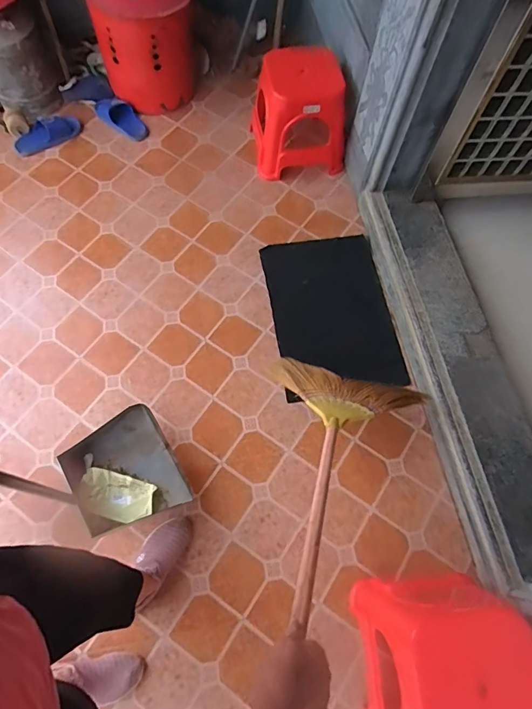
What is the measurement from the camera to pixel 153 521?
115.9cm

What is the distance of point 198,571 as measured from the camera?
3.720 ft

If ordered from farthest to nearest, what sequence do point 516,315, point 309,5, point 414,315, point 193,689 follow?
point 309,5
point 516,315
point 414,315
point 193,689

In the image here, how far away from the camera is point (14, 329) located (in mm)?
1374

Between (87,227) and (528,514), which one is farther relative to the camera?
(87,227)

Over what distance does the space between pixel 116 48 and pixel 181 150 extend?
395 millimetres

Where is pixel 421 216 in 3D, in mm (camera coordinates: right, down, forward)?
(554, -491, 1523)

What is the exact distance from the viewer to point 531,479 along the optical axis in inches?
45.17

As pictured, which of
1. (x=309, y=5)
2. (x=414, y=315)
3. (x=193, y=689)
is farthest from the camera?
(x=309, y=5)

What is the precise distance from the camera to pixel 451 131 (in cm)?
132.7

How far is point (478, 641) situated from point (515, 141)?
1.447m

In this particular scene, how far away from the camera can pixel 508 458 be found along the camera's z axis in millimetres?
1160

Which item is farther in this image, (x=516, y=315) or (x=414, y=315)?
(x=516, y=315)

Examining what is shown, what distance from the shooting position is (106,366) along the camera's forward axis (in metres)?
1.335

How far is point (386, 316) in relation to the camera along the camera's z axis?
1476 mm

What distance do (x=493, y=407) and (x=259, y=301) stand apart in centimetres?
78.7

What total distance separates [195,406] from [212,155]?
3.460 ft

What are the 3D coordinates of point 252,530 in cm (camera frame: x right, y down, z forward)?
(-3.6, 48.2, 117.6)

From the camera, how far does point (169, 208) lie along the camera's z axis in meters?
1.566

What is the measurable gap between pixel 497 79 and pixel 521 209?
0.599 meters

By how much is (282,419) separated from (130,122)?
1.352 m

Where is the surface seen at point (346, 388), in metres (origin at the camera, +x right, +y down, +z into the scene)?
(0.219, 0.092, 1.172)

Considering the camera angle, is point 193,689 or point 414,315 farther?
point 414,315
